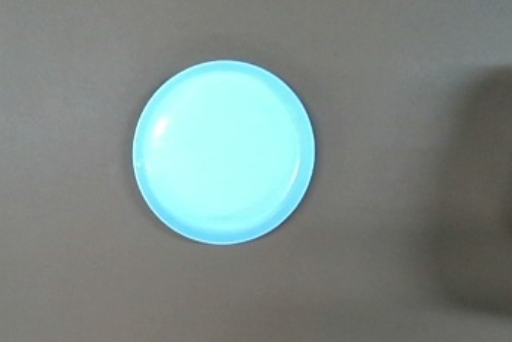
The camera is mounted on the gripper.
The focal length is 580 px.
The real width of the light blue plate is roughly 18.5 cm.
